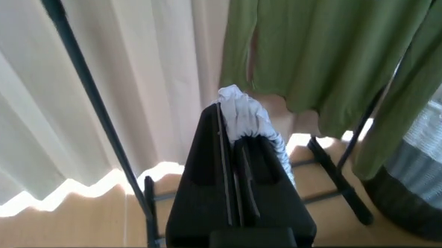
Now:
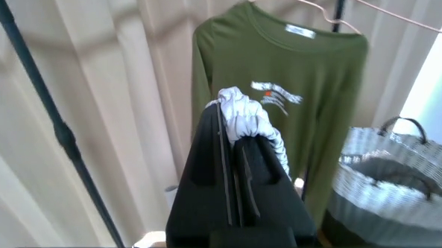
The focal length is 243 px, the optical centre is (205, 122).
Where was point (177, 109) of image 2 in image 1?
[210, 1]
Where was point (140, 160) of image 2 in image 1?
[157, 71]
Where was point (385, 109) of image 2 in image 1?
out of view
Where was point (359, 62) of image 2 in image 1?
out of view
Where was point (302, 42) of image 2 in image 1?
out of view
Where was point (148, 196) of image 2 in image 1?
[164, 120]
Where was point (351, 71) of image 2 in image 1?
out of view
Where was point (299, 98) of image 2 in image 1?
out of view
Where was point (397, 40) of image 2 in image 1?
out of view
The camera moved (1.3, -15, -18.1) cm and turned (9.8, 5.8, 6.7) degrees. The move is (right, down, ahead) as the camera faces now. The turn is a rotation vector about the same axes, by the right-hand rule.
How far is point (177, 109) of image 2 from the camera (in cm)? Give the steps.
Same point in image 1: (210, 1)
Lens distortion: small
Corrected for the turn = (210, 1) rotated by (-9.8, -5.8, -6.7) degrees = (175, 50)
Disparity in y = 50 − 109 = -59 px
Pixels from centre = 50 − 122 = -72 px
Depth = (focal length × move down − pixels from centre × move ahead) / disparity = (243 × (-15) − (-72) × (-18.1)) / (-59) = (-3645 − 1303.2) / (-59) = -4948.2 / (-59) = 83.9 cm
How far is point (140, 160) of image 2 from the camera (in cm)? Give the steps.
Same point in image 1: (157, 71)
Lens distortion: small
Corrected for the turn = (157, 71) rotated by (-9.8, -5.8, -6.7) degrees = (129, 120)
Disparity in y = 120 − 160 = -40 px
Pixels from centre = 120 − 122 = -2 px
Depth = (focal length × move down − pixels from centre × move ahead) / disparity = (243 × (-15) − (-2) × (-18.1)) / (-40) = (-3645 − 36.2) / (-40) = -3681.2 / (-40) = 92.0 cm
